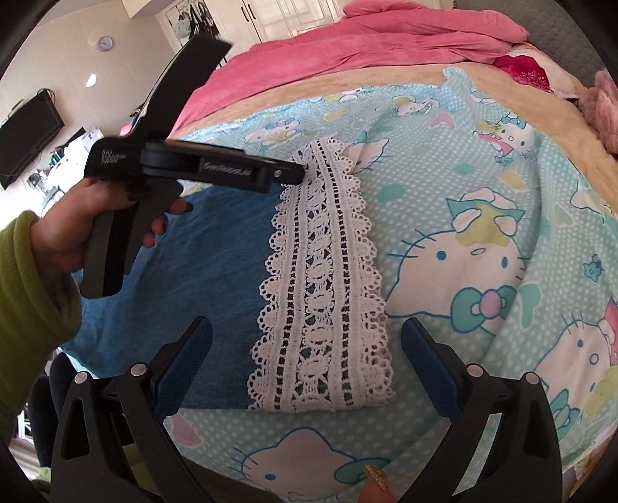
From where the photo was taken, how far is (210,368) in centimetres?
12.1

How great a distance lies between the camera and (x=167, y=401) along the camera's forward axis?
2.37 inches

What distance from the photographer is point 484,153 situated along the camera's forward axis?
174 millimetres

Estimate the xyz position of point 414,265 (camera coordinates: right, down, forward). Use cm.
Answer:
(6.3, 0.6, 12.8)

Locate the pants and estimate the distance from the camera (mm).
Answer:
(193,279), 168 mm

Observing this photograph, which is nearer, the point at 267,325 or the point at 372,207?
the point at 267,325

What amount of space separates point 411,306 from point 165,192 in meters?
0.178

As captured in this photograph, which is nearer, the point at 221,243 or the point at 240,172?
the point at 240,172

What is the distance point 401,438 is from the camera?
78mm

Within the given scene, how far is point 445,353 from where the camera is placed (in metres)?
0.074

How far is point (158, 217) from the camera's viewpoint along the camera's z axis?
154 mm

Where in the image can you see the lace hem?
[321, 271]

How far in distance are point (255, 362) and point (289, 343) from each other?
22mm

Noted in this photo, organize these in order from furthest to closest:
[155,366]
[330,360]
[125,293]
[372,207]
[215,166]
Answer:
[125,293] → [372,207] → [215,166] → [330,360] → [155,366]

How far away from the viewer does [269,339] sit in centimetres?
11.8

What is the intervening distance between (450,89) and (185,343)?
387 mm

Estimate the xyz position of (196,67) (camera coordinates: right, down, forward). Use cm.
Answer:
(-6.9, -11.6, 10.1)

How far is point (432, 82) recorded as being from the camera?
343 millimetres

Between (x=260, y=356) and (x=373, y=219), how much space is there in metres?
0.115
